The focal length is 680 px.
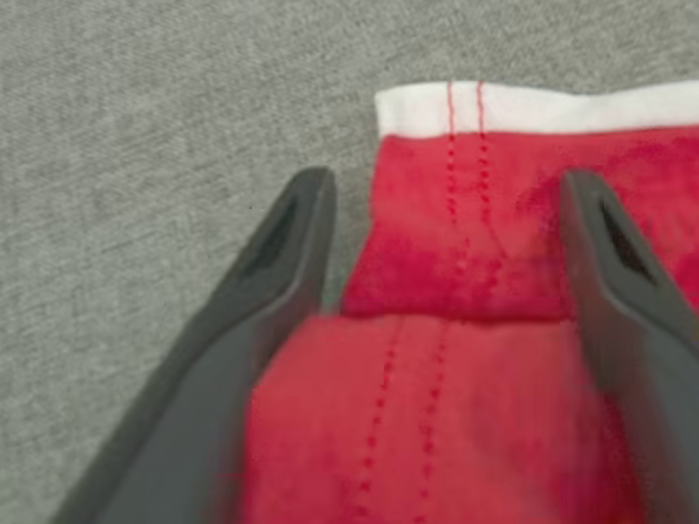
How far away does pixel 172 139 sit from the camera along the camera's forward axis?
117 mm

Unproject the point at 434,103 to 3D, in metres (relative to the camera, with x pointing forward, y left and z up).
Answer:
(0.105, -0.013, 0.025)

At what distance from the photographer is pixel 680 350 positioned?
7.4 centimetres

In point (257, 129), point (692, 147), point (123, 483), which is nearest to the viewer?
point (123, 483)

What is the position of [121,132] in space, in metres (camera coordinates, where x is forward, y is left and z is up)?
(0.120, 0.040, 0.023)

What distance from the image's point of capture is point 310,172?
10.0cm

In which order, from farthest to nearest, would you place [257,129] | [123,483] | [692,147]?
[257,129] > [692,147] > [123,483]

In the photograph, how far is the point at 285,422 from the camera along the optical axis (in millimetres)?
77

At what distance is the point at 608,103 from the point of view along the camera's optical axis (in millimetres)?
98

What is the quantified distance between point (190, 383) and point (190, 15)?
0.248ft

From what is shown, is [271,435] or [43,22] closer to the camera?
[271,435]

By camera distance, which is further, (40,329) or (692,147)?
(40,329)

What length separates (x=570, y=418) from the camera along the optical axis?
0.083 m

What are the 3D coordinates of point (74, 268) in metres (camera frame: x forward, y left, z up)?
(0.115, 0.044, -0.001)

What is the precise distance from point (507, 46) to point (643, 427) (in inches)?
2.44

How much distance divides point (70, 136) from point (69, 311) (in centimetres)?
3.1

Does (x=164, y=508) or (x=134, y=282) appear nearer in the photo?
(x=164, y=508)

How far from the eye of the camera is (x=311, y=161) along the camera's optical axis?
0.109 m

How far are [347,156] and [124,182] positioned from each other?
0.127 ft

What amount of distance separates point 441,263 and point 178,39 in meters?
0.065

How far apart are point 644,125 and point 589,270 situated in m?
0.028

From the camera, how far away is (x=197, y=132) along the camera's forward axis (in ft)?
0.380

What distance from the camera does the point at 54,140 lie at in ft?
0.404
